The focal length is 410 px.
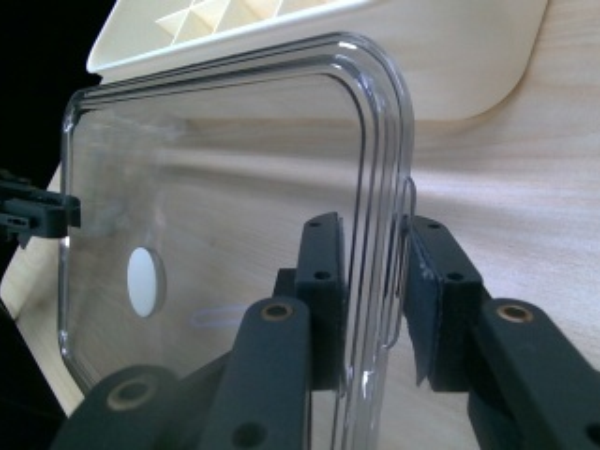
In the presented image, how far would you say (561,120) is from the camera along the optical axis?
14.1cm

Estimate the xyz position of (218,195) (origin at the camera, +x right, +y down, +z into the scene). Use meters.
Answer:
(-0.049, -0.018, 0.251)

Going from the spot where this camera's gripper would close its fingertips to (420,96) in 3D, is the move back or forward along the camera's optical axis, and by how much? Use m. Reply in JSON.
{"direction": "forward", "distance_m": 0.044}

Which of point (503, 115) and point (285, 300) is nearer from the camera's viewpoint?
point (285, 300)

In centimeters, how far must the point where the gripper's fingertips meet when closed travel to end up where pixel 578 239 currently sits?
7.3

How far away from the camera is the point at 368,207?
0.301ft

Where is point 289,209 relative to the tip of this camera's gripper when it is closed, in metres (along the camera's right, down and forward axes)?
(-0.023, -0.017, 0.097)

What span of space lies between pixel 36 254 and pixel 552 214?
20.88 inches

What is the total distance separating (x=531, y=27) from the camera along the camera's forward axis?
148 millimetres

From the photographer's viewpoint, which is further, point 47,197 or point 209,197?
point 47,197

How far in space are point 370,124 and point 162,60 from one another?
0.15m

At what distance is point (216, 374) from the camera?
62 millimetres

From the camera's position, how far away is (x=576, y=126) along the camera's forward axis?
137 millimetres

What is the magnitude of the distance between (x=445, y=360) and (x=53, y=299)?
431mm

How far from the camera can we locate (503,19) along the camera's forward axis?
0.13 metres

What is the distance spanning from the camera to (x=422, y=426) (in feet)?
0.45

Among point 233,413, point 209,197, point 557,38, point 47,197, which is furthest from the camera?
point 47,197

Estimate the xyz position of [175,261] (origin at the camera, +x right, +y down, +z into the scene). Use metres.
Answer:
(-0.082, 0.024, 0.277)

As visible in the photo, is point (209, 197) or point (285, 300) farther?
point (209, 197)

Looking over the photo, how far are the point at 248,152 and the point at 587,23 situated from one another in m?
0.17

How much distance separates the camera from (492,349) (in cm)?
6.1

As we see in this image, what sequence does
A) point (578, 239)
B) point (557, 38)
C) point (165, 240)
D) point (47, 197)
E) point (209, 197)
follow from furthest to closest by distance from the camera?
point (47, 197), point (165, 240), point (209, 197), point (557, 38), point (578, 239)

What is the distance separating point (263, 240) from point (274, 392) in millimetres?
169

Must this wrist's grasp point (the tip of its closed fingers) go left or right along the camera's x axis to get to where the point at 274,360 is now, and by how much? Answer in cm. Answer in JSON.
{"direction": "left", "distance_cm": 2.2}

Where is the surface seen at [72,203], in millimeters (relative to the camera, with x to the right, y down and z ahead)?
(-171, -16, 320)

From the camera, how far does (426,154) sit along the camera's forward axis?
0.17m
